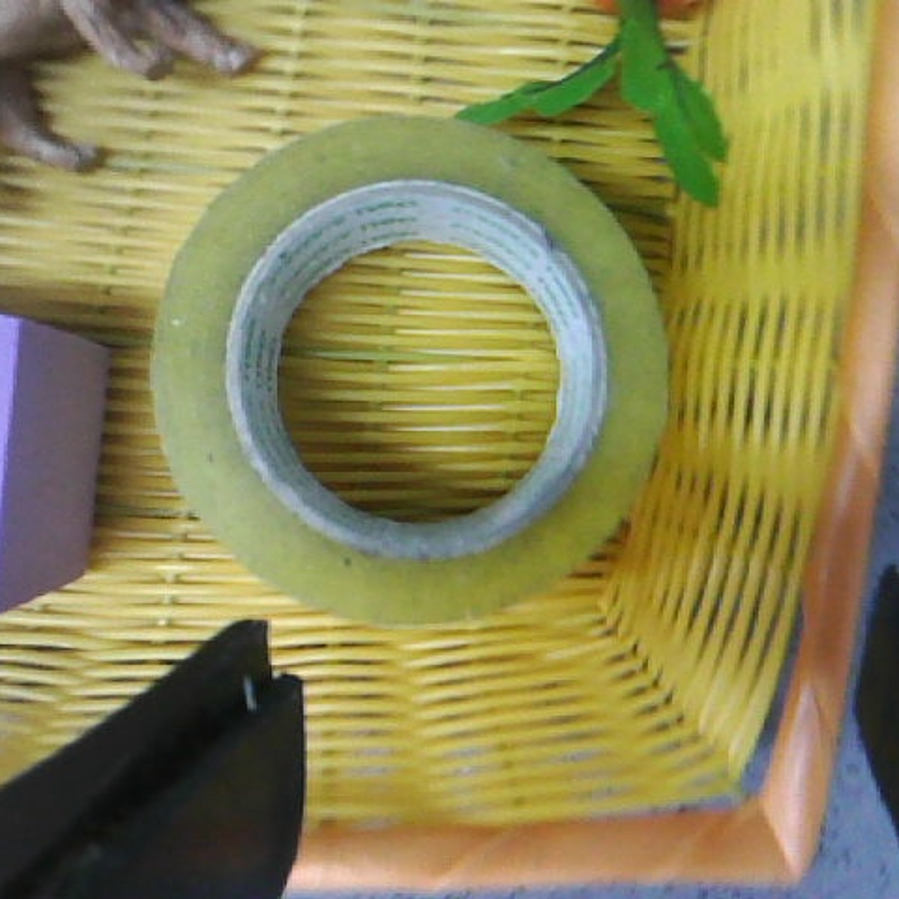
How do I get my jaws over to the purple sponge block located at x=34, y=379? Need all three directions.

113 mm left, then 12 mm up, then 88 mm forward

